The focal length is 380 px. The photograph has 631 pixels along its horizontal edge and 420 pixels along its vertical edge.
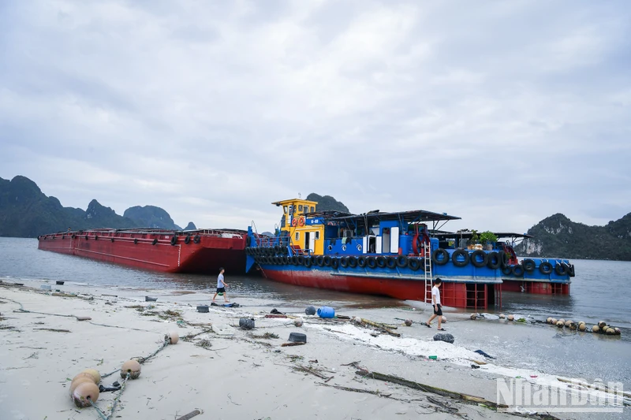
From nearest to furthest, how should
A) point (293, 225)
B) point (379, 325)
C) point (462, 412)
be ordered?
1. point (462, 412)
2. point (379, 325)
3. point (293, 225)

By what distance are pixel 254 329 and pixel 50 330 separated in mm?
3083

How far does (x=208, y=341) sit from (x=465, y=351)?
4299 mm

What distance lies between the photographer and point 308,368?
4.56 meters

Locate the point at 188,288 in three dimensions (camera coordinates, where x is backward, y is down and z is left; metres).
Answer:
(-17.09, 3.55, 5.70)

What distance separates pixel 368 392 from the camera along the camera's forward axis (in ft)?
12.7

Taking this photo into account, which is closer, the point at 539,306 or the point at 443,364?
the point at 443,364

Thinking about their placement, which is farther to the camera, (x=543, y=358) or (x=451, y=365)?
(x=543, y=358)

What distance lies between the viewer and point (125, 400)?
328 cm

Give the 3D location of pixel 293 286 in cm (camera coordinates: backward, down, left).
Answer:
(-1989, 401, 118)

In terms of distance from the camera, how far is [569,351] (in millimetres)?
7652

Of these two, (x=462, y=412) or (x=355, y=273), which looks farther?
(x=355, y=273)

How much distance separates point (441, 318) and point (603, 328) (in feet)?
15.7

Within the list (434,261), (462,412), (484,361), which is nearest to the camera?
(462,412)

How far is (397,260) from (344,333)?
28.1 ft

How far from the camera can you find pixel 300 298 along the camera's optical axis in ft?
50.1

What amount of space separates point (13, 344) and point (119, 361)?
4.55ft

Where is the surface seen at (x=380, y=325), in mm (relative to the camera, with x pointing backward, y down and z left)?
(-8586, 2603, -1471)

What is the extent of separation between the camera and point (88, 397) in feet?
10.0

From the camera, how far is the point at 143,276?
2252 centimetres

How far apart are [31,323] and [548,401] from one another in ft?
23.3

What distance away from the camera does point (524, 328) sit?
397 inches

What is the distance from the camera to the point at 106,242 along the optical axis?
109ft
